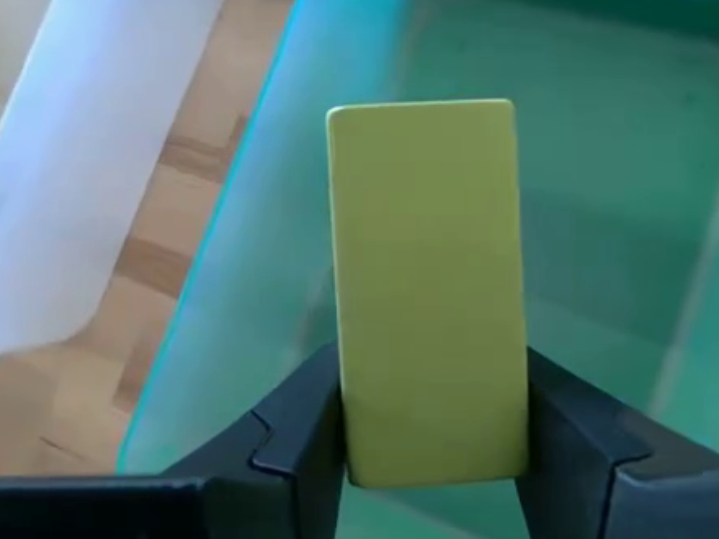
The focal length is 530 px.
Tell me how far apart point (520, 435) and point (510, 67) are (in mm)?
134

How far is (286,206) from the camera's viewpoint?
0.482 ft

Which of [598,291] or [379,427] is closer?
[379,427]

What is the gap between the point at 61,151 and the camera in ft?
0.505

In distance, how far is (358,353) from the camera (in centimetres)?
8.0

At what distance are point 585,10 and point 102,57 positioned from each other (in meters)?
0.152

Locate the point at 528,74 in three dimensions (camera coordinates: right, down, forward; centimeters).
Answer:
(5.6, -6.5, 17.4)

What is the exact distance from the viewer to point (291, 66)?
5.06 inches

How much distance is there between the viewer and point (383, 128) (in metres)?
0.081

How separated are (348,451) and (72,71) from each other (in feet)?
0.431

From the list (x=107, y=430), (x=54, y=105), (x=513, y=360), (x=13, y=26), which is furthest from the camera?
(x=13, y=26)

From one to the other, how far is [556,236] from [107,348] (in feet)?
0.534

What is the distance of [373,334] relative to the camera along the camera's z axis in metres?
0.080

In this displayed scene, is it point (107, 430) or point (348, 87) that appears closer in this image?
point (348, 87)

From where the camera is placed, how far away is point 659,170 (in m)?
0.162

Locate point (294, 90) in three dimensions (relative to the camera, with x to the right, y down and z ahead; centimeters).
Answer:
(-1.6, -4.5, 13.3)

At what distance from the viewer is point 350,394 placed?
8.1 cm

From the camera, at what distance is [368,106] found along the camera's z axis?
0.081m

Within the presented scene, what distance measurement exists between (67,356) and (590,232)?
0.623 ft

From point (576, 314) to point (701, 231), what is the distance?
0.045 m

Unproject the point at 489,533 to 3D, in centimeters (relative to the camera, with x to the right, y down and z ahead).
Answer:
(3.9, 8.0, 15.8)

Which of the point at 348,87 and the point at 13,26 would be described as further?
the point at 13,26

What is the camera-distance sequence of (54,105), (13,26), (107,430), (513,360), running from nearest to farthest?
(513,360) < (54,105) < (107,430) < (13,26)
